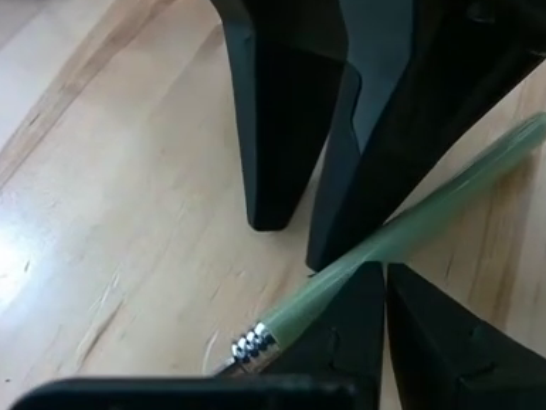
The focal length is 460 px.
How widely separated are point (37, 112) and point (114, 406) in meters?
0.171

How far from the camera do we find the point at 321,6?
10.6 cm

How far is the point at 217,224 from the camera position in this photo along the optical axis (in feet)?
0.452

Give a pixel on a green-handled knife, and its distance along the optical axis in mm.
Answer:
[451, 190], 111 mm

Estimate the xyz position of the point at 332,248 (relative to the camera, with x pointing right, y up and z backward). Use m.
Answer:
(0.014, -0.010, -0.108)

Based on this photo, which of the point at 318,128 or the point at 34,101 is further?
the point at 34,101

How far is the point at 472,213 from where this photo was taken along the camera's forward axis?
0.390 feet

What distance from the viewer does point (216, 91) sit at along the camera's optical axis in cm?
16.7

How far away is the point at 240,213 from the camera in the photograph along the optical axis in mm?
138

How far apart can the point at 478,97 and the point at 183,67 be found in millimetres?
124

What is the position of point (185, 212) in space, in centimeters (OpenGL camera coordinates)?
(-2.6, -0.2, -14.3)

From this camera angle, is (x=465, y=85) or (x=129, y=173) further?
(x=129, y=173)

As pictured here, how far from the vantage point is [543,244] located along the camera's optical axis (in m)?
0.110

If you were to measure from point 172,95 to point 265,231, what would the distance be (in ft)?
0.227

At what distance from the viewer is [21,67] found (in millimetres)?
200

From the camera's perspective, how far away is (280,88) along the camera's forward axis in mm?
113

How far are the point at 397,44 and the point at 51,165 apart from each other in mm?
132
